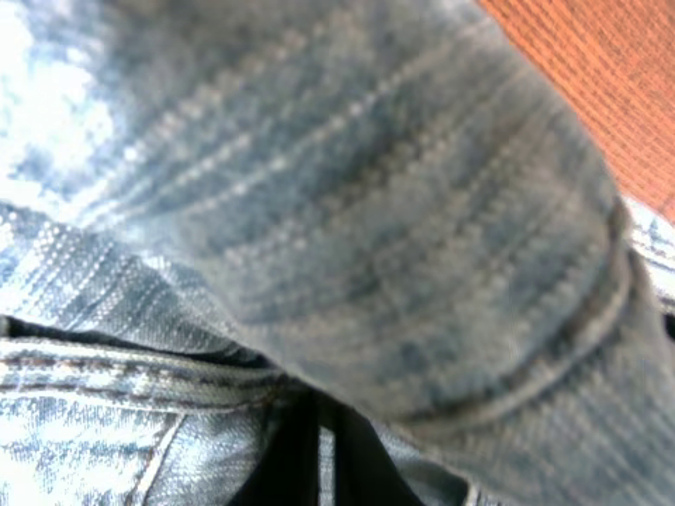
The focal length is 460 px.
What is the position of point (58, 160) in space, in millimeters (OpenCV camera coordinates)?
(-44, -14, 70)

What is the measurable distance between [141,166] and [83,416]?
0.162ft

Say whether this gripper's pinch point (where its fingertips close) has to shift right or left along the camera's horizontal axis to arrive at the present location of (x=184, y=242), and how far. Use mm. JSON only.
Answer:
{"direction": "left", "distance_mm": 23}

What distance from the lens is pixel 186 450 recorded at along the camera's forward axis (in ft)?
0.304

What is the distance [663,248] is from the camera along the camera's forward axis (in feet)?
0.406

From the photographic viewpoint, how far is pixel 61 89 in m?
0.066

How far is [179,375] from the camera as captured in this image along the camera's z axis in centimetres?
8.9

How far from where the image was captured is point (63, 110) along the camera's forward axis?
0.221 feet

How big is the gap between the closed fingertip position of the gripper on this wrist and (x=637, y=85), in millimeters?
108

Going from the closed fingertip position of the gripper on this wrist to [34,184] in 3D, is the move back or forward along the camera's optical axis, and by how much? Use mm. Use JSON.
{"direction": "back", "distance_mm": 24}

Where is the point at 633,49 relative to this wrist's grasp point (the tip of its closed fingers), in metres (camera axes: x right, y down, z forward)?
(0.073, -0.082, 0.014)

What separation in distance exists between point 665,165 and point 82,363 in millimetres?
146

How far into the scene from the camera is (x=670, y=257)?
12.4cm

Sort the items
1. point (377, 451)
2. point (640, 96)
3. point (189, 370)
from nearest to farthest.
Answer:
point (377, 451) → point (189, 370) → point (640, 96)

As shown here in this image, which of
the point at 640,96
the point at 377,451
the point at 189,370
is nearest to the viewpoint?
the point at 377,451

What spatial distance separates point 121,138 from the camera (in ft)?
0.227

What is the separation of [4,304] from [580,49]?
0.129 meters

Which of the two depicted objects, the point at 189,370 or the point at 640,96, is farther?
the point at 640,96

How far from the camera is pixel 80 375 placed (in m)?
0.081

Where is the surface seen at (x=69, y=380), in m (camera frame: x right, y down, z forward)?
(-0.048, 0.023, 0.081)

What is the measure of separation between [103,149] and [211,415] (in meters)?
0.055

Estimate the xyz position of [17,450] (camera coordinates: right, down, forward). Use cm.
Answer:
(-6.0, 3.7, 8.3)

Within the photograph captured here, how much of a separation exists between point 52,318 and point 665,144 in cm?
14.8

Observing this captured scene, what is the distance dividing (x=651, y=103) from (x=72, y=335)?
0.465 ft

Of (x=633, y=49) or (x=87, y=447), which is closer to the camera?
(x=87, y=447)

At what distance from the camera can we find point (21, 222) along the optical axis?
74 mm

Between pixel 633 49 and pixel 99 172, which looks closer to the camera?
pixel 99 172
